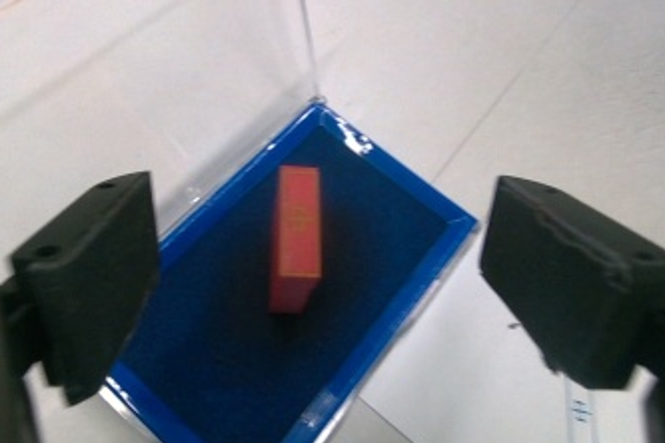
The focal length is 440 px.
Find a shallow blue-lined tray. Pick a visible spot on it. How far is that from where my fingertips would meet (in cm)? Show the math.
Where the fingertips would meet: at (310, 220), depth ≈ 10.8 cm
Shallow blue-lined tray: at (208, 350), depth ≈ 14.2 cm
Ahead = object depth − fingertip depth = 14.2 − 10.8 = 3.4 cm
Right of the fingertips ≈ -3.2 cm
Down from the fingertips ≈ 4.1 cm
Total distance = √(ahead² + right² + down²) = √(3.4² + (-3.2)² + 4.1²) = 6.2 cm
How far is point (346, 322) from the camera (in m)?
0.15
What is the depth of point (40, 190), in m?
0.17
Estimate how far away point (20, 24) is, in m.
0.20
